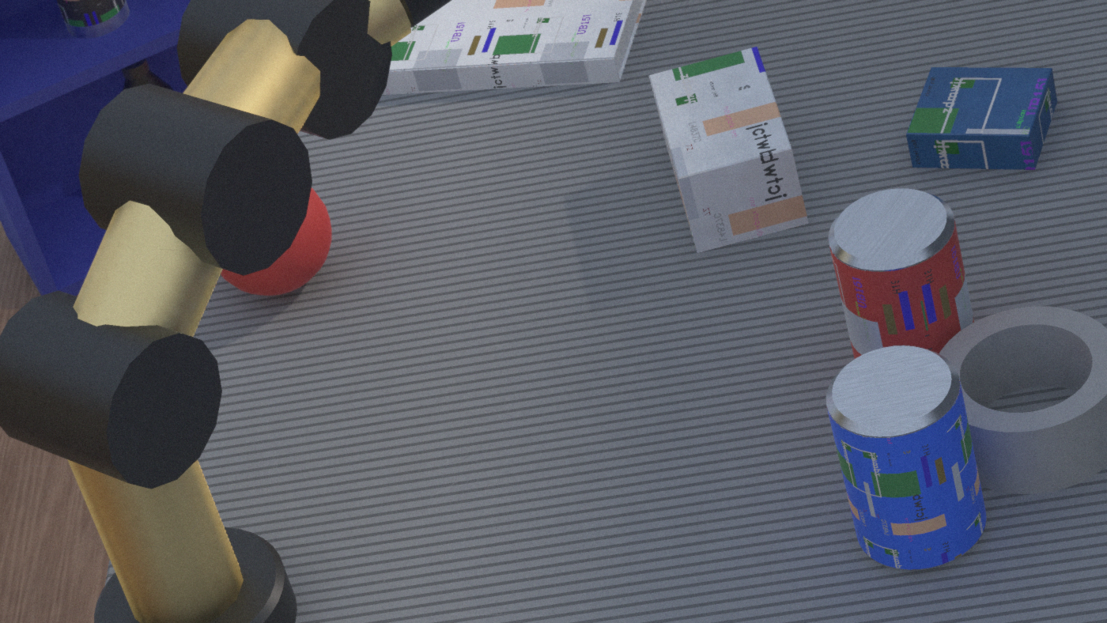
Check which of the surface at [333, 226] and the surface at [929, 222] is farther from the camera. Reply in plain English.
Of the surface at [333, 226] and the surface at [929, 222], the camera is farther from the surface at [333, 226].
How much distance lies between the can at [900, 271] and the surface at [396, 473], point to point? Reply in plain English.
Measured point to point, the can at [900, 271] and the surface at [396, 473] are 0.34 metres apart.
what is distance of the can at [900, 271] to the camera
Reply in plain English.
Relative to the camera, the can at [900, 271] sits at a depth of 1.92 metres.
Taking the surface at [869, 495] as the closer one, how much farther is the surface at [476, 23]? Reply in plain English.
The depth gap between the surface at [869, 495] and the farther surface at [476, 23] is 0.52 metres.
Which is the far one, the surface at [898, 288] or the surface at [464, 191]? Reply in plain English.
Comparing how far the surface at [898, 288] and the surface at [464, 191] are from the camera, the farther is the surface at [464, 191].
